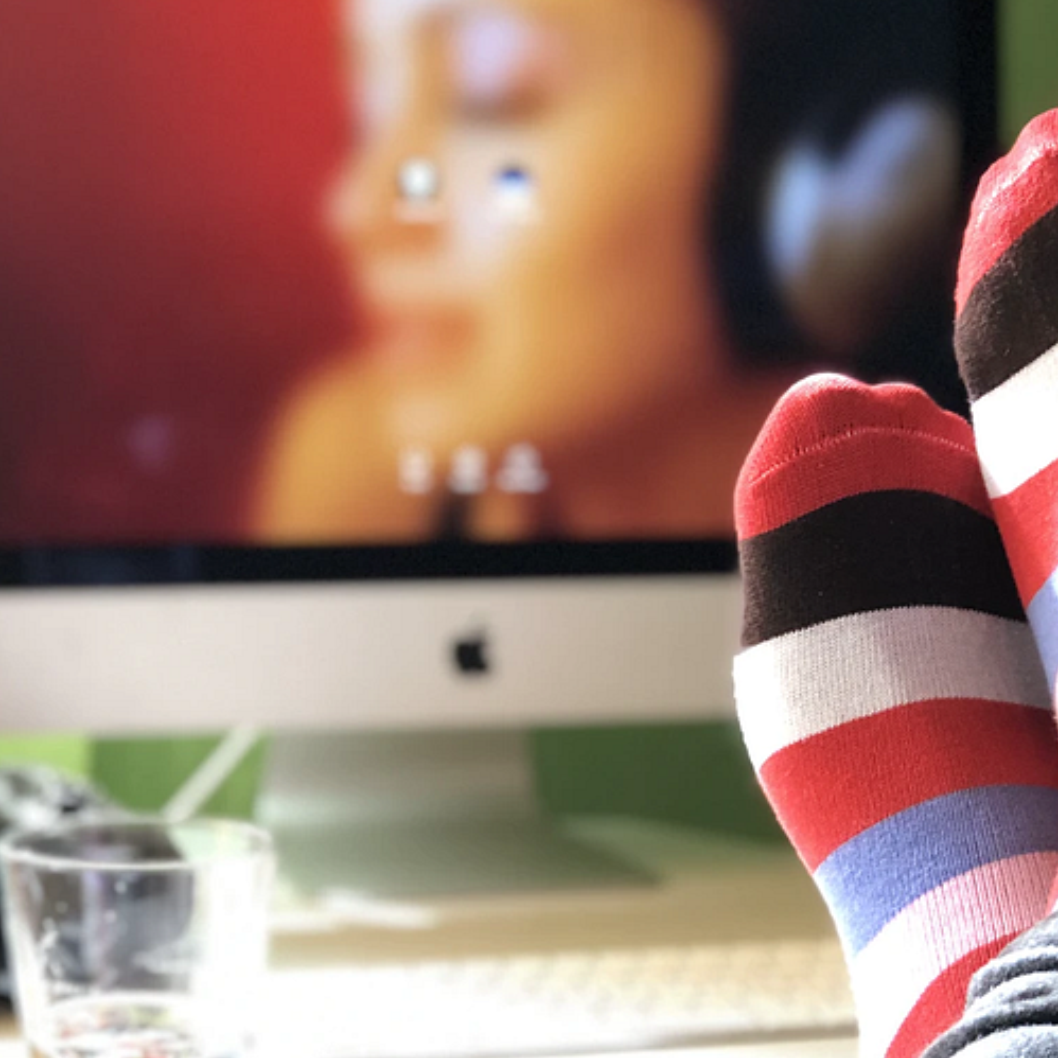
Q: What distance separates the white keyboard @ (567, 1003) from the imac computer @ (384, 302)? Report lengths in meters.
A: Approx. 0.49 meters
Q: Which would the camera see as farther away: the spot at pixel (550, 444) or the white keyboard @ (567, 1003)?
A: The spot at pixel (550, 444)
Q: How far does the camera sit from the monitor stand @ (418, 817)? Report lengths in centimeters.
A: Approx. 211 centimeters
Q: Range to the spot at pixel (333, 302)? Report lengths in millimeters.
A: Approx. 1957 millimeters
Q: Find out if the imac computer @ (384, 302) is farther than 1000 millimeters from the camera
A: Yes
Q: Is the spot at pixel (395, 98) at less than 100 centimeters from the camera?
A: No
